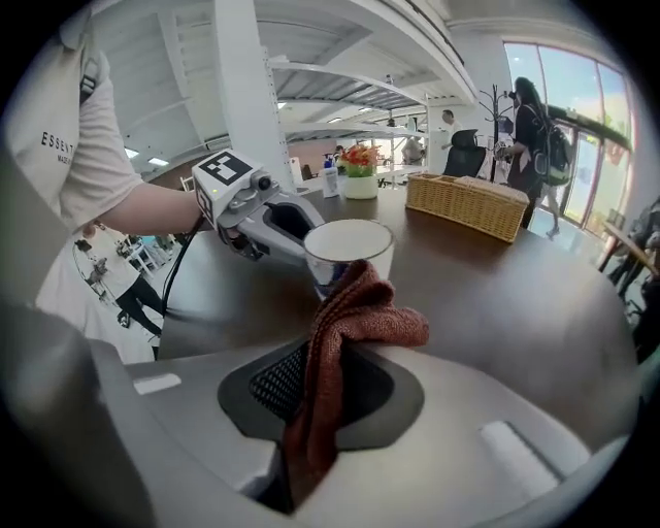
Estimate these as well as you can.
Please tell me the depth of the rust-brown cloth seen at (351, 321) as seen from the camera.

Depth: 8.5 centimetres.

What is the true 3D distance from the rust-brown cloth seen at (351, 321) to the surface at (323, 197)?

63.0 centimetres or so.

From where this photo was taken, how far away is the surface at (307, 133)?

Its depth is about 93.7 centimetres.

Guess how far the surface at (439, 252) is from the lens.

Around 24.3 centimetres.

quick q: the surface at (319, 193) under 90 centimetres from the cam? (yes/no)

Yes.

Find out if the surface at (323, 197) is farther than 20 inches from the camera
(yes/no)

Yes.

